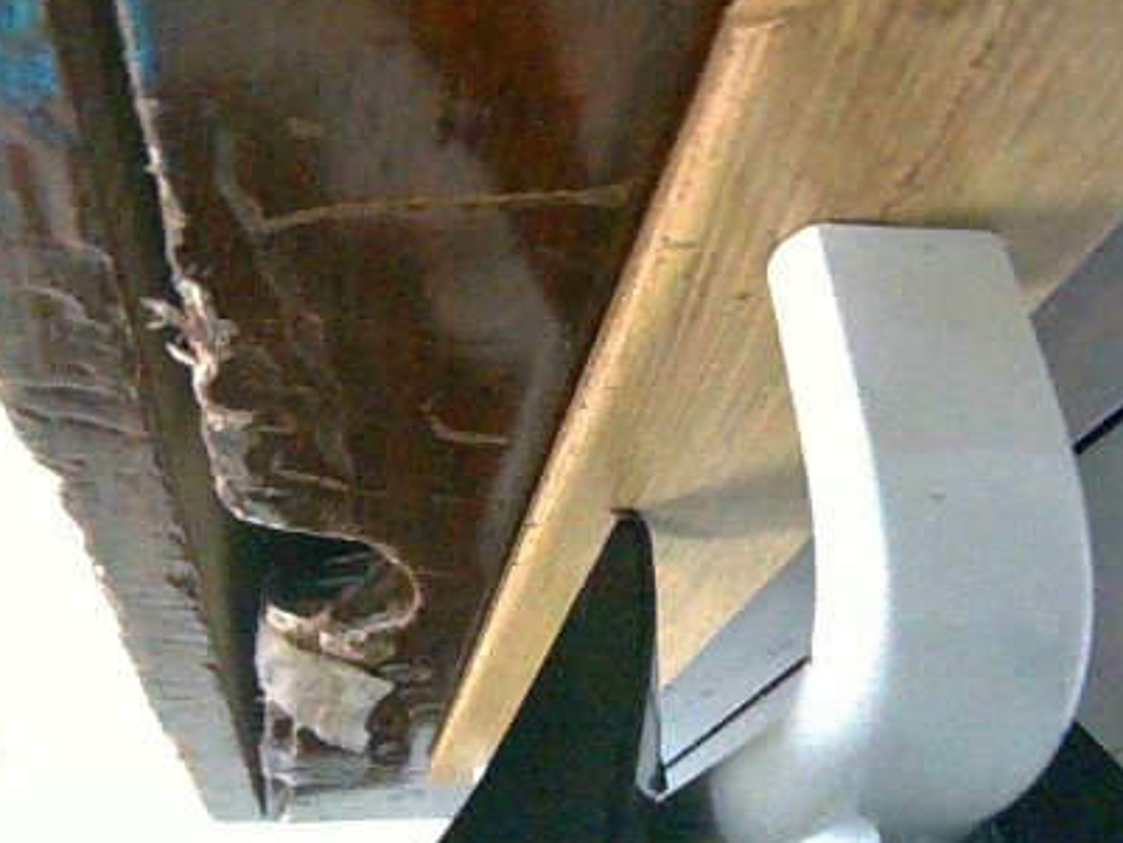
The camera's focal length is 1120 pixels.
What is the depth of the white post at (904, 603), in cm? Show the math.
True size ≈ 3.4 cm
Edge pixels: (867, 823), (967, 232)
Size in pixels = √((967 − 867)² + (823 − 232)²) = 599 px
Depth = focal length × true size ÷ size in pixels = 1120 × 3.4 ÷ 599 = 6.4 cm
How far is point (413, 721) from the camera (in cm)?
16.6
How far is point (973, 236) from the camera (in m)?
0.065
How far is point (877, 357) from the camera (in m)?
0.061
